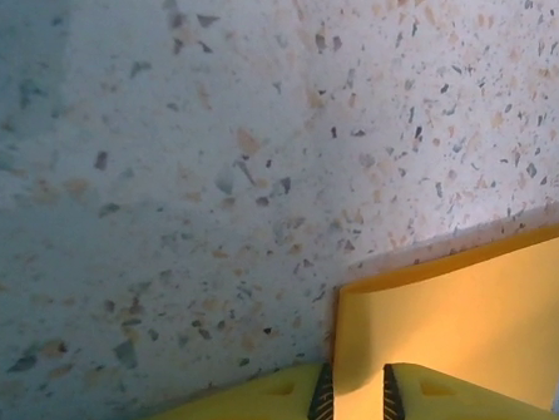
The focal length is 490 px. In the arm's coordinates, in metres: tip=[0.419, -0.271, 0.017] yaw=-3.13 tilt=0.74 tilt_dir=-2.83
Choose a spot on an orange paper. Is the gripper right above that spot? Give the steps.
Orange paper: pixel (476, 322)
Going straight down, the gripper lands at: (343, 377)
Error right in the image ≈ 0.043 m
Error up in the image ≈ -0.003 m
Image right, in the arm's axes = (cos(yaw), sin(yaw)) = (cos(-3.13), sin(-3.13)) = (-1.000, -0.012)
Image up, in the arm's axes = (-sin(yaw), cos(yaw)) = (0.012, -1.000)
Move = error right × image right + error up × image up = 0.043 × (-1.000, -0.012) + (-0.003) × (0.012, -1.000) = (-0.043, 0.002) m
Target = tip + move = (0.419, -0.271) + (-0.043, 0.002) = (0.376, -0.269) m
Length of the move = √((-0.043)² + 0.002²) = 0.043 m
Lined up (within 0.02 m)? 0.043 ≥ 0.02, so no
